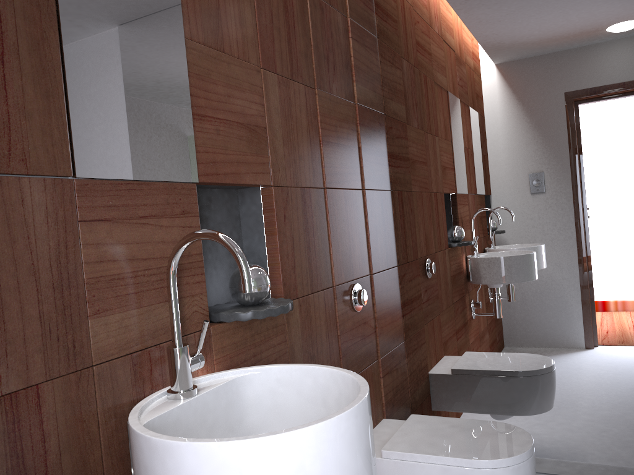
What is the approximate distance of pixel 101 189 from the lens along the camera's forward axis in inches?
38.0

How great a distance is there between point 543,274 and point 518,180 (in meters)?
0.36

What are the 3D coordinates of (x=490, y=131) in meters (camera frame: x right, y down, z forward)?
(0.67, -0.41, 2.10)

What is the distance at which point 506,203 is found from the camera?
209 centimetres

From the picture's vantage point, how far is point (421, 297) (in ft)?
7.44

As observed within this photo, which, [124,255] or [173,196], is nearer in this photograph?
[124,255]

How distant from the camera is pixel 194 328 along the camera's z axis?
116 centimetres

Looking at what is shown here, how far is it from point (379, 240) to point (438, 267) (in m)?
0.29

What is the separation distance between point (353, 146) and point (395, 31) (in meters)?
0.61

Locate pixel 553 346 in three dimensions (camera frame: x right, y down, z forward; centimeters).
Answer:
(88, 41, 205)

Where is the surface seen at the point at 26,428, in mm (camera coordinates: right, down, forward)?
(-430, 283, 812)

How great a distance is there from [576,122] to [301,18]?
105 centimetres

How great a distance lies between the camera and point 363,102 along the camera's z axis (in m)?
2.08

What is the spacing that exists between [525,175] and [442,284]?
20.9 inches

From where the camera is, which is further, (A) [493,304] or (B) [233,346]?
(A) [493,304]

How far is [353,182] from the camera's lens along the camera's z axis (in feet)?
6.43

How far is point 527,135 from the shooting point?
205 centimetres

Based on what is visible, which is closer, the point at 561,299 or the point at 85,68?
the point at 85,68

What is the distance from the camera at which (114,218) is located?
99 cm

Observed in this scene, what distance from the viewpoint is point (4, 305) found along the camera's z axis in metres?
0.79

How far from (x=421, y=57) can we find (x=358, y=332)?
1132 millimetres

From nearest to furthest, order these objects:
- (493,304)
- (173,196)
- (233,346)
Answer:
(173,196) → (233,346) → (493,304)

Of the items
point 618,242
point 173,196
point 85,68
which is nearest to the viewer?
point 85,68
